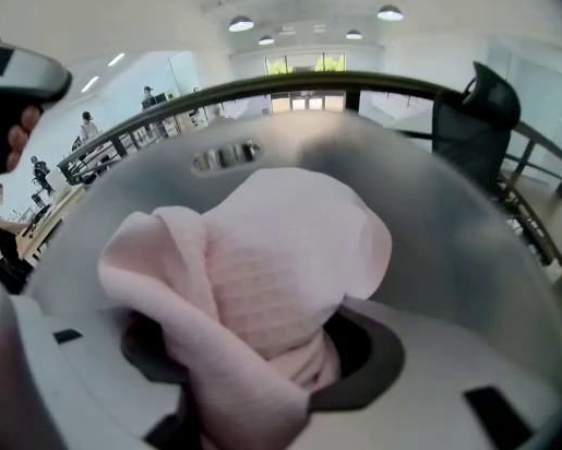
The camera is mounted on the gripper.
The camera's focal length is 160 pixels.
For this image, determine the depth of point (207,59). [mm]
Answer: About 3056 millimeters.
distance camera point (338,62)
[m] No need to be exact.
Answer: About 3.96 meters.
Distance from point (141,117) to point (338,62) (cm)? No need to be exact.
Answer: About 657 centimeters.
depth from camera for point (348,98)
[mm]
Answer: About 509 millimeters.
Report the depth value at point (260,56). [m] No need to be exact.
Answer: About 3.95 meters.
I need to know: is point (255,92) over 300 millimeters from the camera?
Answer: Yep.
